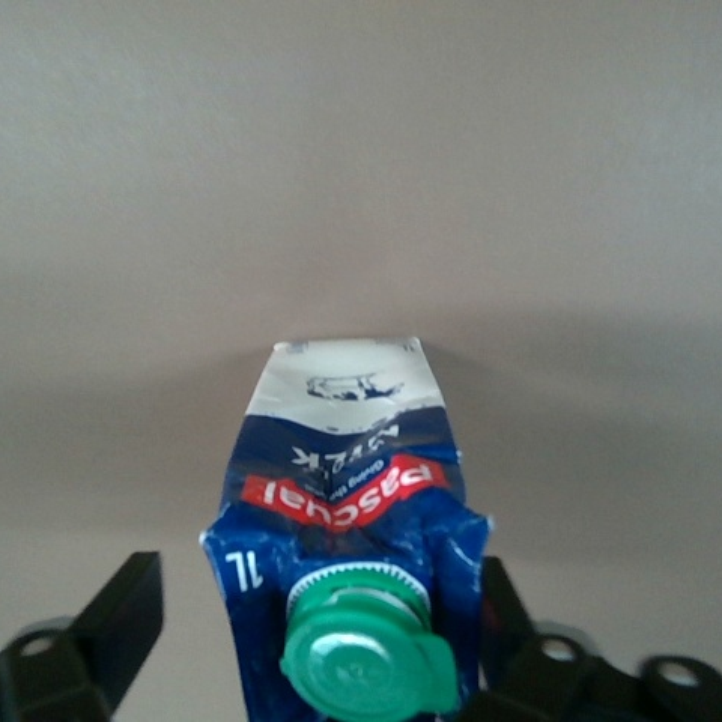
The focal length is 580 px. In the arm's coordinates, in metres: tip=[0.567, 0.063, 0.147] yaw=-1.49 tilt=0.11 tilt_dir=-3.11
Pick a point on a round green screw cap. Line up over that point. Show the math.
Round green screw cap: at (360, 644)
Going straight down, the gripper lands at: (322, 575)
Offset right in the picture ~ 0.011 m
Offset up in the picture ~ 0.017 m, after correcting for the viewing angle (in raw pixels, the point is below the landing spot)
Picture right, in the arm's axes = (cos(yaw), sin(yaw)) = (cos(-1.49), sin(-1.49)) = (0.081, -0.997)
Picture up, in the arm's axes = (-sin(yaw), cos(yaw)) = (0.997, 0.081)
Move = offset right * picture right + offset up * picture up = 0.011 * (0.081, -0.997) + 0.017 * (0.997, 0.081) = (0.018, -0.010) m
Goal = tip + move = (0.567, 0.063) + (0.018, -0.010) = (0.585, 0.053) m
Distance to move = sqrt(0.018**2 + (-0.010)**2) = 0.021 m
Already lined up (within 0.02 m)? 0.021 >= 0.02, so no
